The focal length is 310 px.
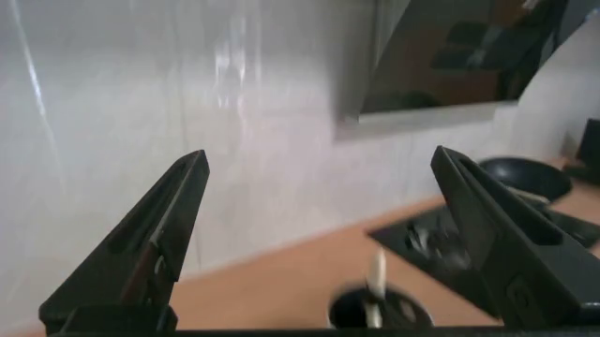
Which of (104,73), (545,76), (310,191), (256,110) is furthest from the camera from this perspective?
(545,76)

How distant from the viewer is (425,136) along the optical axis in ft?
3.506

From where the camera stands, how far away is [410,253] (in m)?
0.856

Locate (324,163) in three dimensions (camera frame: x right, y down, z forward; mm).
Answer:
(77, -24, 906)

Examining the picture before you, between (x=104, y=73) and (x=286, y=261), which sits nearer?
(x=104, y=73)

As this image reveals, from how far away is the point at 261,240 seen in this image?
2.861ft

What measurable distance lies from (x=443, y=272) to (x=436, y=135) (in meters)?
0.507

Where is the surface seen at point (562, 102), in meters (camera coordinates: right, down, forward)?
(1.223, -0.317, 1.394)

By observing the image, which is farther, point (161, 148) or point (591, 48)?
point (591, 48)

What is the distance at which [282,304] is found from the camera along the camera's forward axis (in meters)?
0.668

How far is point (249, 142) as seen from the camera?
75.3 cm

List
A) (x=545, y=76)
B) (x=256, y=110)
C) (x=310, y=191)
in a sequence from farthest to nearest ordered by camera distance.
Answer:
(x=545, y=76), (x=310, y=191), (x=256, y=110)

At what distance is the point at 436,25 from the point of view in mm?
671

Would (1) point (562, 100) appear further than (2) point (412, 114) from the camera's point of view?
Yes

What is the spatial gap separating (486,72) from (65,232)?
1.072m

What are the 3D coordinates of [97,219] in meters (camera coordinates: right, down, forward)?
(-0.423, 0.102, 0.637)

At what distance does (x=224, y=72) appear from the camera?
656 mm

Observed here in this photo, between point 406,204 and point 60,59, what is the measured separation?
3.565 ft

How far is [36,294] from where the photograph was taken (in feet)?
2.058

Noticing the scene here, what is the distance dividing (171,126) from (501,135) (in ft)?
4.163

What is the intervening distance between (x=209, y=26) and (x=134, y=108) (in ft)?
0.716

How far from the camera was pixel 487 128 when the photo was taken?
119.2 centimetres

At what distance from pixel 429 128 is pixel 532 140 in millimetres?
713
